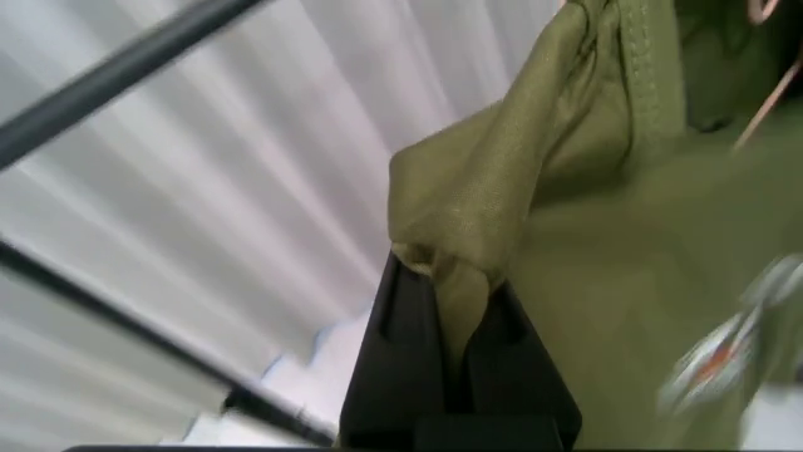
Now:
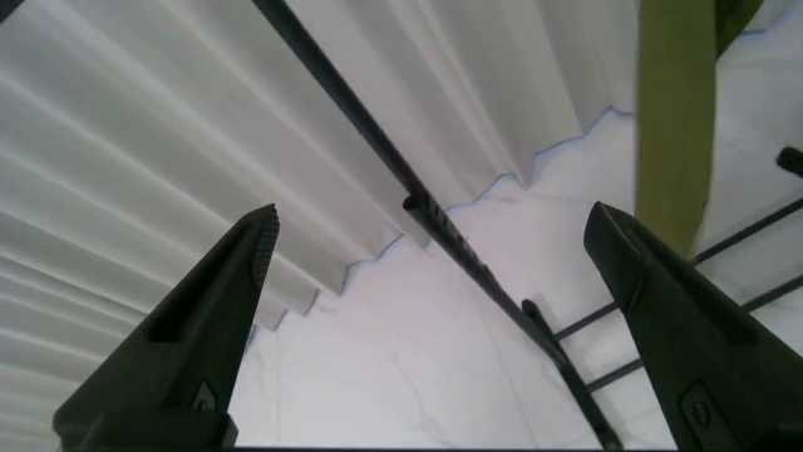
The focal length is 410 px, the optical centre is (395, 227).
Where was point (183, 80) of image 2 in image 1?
[34, 229]
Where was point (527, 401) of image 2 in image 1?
out of view
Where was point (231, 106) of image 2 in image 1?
[91, 249]
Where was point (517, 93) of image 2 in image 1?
[386, 224]
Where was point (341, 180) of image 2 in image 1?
[217, 308]
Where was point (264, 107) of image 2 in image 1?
[128, 249]
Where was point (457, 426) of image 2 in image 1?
out of view
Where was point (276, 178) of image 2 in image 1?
[144, 312]
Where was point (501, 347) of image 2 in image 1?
out of view
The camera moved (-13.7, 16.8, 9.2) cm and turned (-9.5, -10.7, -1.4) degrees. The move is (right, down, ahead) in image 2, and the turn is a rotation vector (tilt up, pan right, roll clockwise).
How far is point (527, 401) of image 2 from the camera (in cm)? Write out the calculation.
Match in image 1: out of view, so can't triangulate
Depth by eye ≈ 99.3 cm
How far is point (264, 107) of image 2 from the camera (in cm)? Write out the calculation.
Match in image 1: (128, 249)
Lens distortion: small
With the camera's turn undone = (128, 249) rotated by (9.5, 10.7, 1.4) degrees = (226, 177)
Disparity in y = 177 − 107 = 70 px
Pixels from centre = 177 − 227 = -50 px
Depth = (focal length × move down − pixels from centre × move ahead) / disparity = (410 × 16.8 − (-50) × 9.2) / 70 = (6888 − (-460)) / 70 = 7348 / 70 = 105.0 cm
